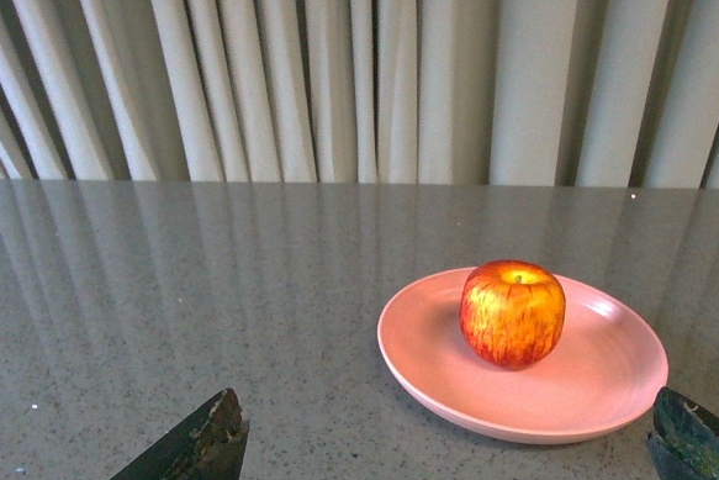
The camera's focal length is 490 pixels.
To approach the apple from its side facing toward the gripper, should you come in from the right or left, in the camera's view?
left

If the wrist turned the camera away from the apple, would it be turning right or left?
left

